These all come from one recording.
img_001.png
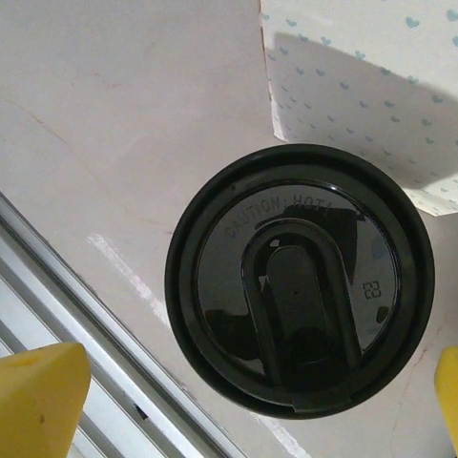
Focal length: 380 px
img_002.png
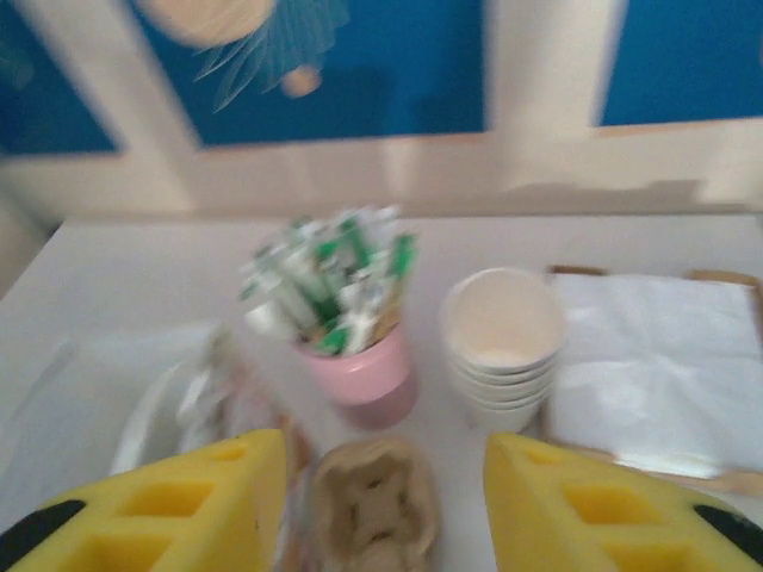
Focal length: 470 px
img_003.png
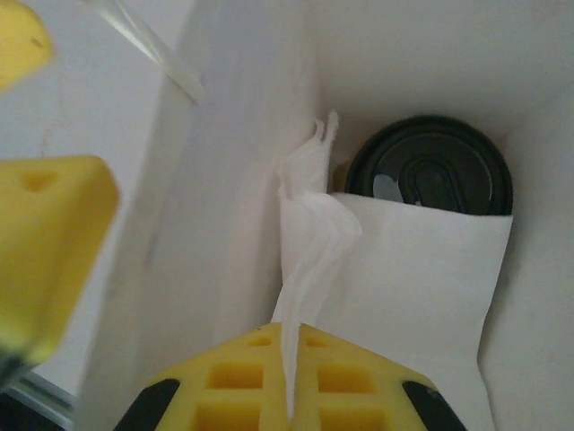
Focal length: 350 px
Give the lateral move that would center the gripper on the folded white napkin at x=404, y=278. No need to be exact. right by 0.06m
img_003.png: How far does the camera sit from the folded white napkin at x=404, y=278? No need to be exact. 0.18m
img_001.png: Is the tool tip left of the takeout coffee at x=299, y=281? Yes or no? yes
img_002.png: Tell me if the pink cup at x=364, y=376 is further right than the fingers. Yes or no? no
